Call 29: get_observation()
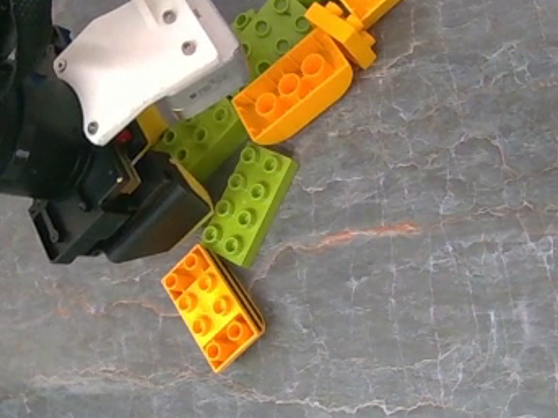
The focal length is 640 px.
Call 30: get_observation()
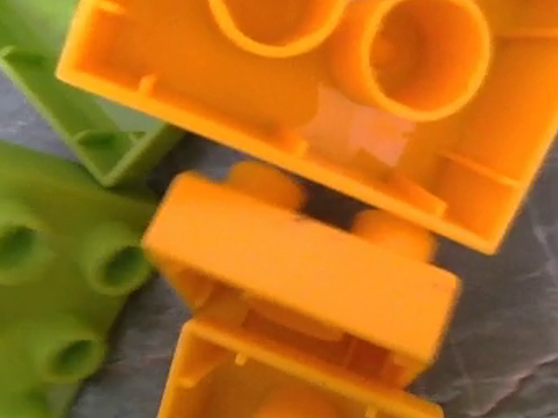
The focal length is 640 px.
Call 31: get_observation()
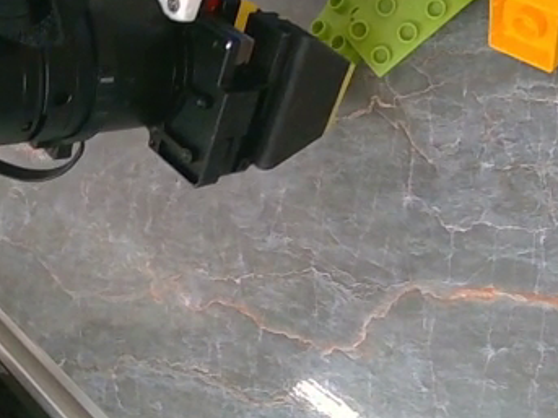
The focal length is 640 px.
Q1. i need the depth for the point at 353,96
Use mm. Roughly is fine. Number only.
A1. 329

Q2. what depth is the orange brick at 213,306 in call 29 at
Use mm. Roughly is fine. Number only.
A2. 328

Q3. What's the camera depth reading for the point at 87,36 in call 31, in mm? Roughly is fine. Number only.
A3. 201

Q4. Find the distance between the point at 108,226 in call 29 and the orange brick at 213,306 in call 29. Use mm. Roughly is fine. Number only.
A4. 71

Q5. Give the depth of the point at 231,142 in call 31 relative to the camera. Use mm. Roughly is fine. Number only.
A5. 246

